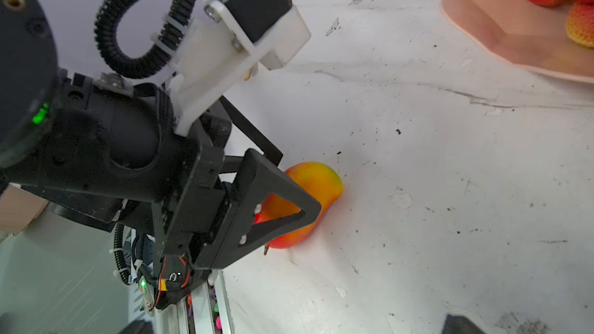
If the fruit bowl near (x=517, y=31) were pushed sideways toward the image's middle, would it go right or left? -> Left
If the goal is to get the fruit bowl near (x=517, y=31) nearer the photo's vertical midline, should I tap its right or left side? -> Right
